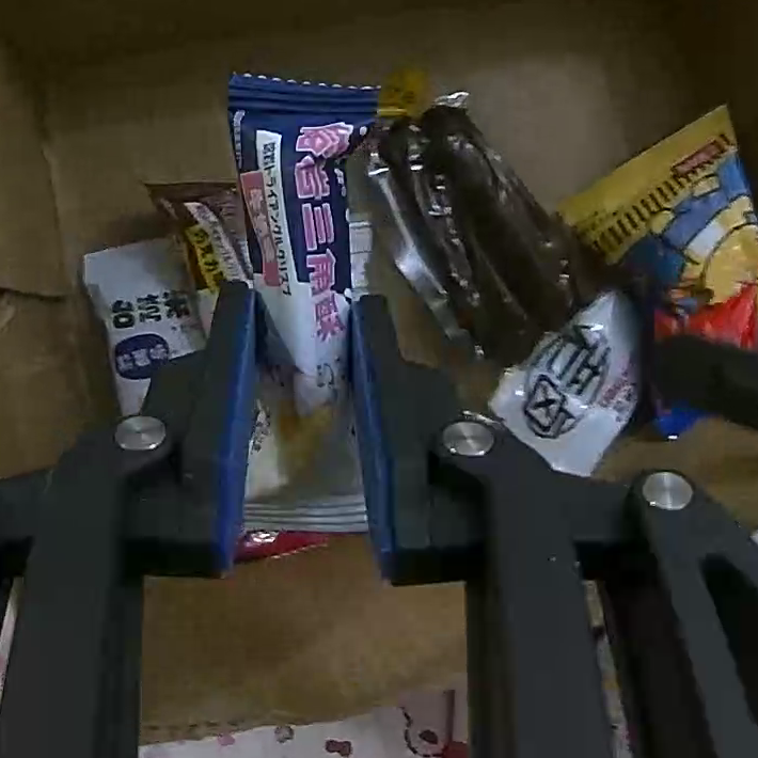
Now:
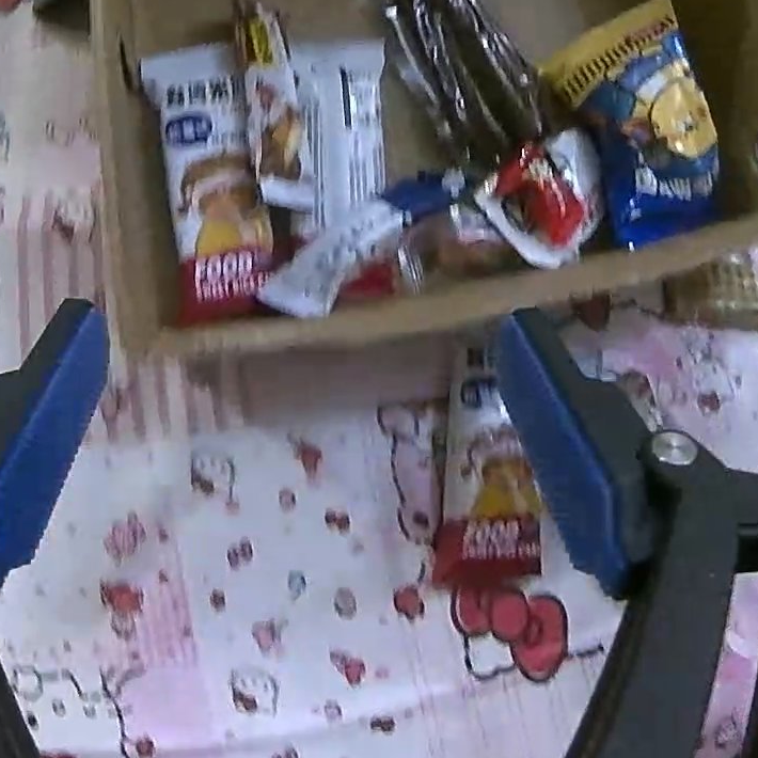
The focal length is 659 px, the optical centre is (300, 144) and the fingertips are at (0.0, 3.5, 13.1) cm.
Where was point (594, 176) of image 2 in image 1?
[632, 346]
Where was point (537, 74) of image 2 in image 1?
[565, 227]
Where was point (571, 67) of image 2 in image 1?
[606, 216]
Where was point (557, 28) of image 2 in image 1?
[590, 151]
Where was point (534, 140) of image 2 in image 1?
[562, 317]
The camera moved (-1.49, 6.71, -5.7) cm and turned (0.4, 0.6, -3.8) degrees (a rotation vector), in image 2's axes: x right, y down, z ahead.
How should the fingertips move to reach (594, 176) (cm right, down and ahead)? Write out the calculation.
Same point in image 1: (632, 346)
Lens distortion: too large to triangulate
Depth ≈ 26.7 cm
Right of the camera ≈ 12.8 cm
Down from the camera ≈ 1.4 cm
From the fingertips = (right, down, depth) - fingertips = (12.8, 1.4, 26.7) - (0.0, 3.5, 13.1) = (12.8, -2.1, 13.6) cm
Between the fingers? no
